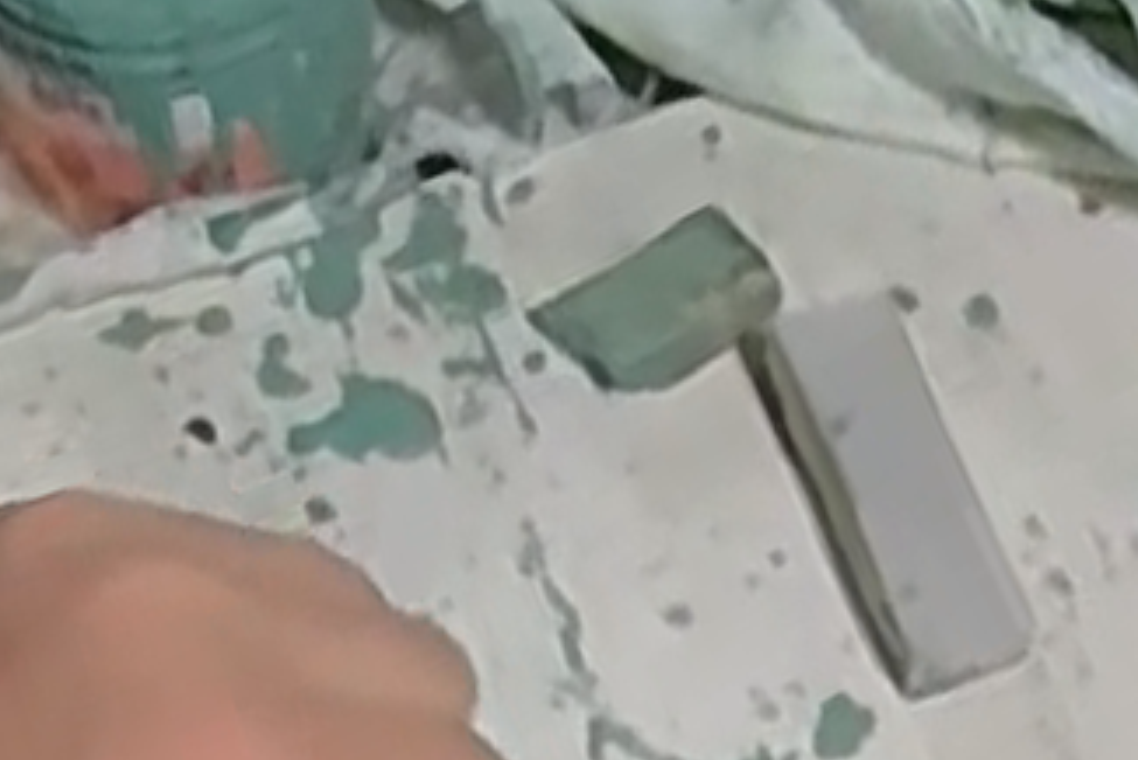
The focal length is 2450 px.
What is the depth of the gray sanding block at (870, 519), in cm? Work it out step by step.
Endpoints: (808, 306), (974, 680)
Actual size ≈ 7.4 cm
Size in the image = √((974 − 808)² + (680 − 306)²) = 409 px
Distance = focal length × actual size / size in the image = 2450 × 7.4 / 409 = 44.3 cm
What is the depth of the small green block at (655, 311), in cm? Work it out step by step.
Endpoints: (576, 364), (764, 252)
Actual size ≈ 4.2 cm
Size in the image = √((764 − 576)² + (364 − 252)²) = 219 px
Distance = focal length × actual size / size in the image = 2450 × 4.2 / 219 = 47.0 cm
